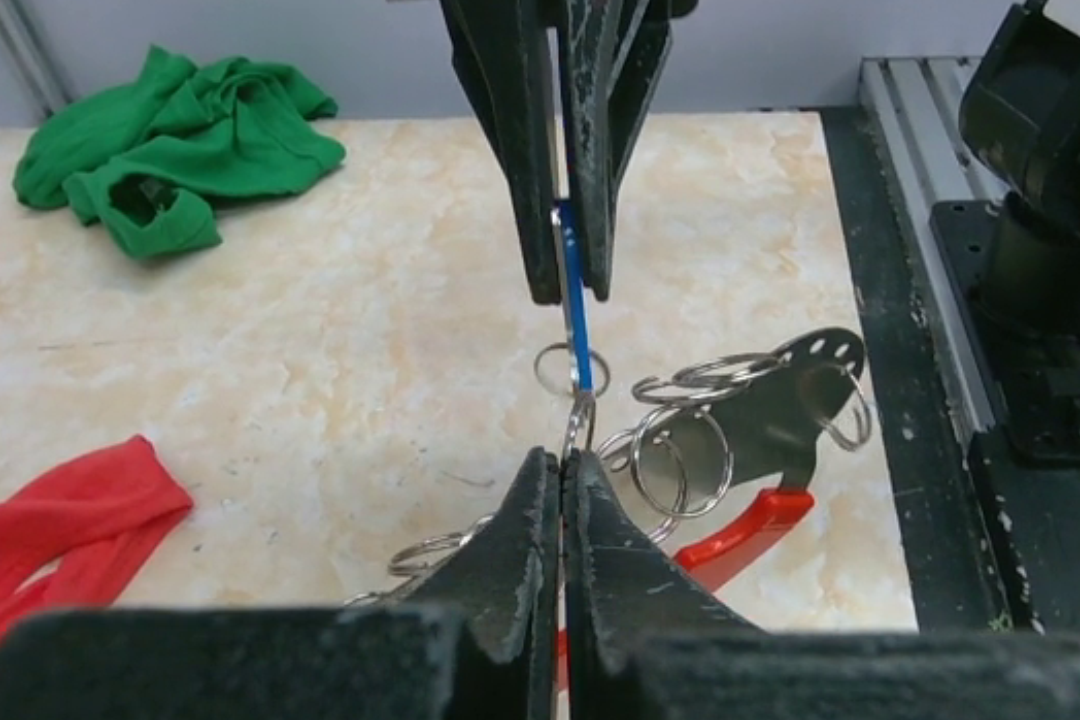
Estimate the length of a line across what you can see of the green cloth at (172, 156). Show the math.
Actual size ≈ 20.4 cm
Endpoints: (81, 219), (297, 72)
Size in pixels = √((297 − 81)² + (219 − 72)²) = 261 px
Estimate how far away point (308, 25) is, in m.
0.678
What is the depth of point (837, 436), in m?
0.370
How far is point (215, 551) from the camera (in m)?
0.356
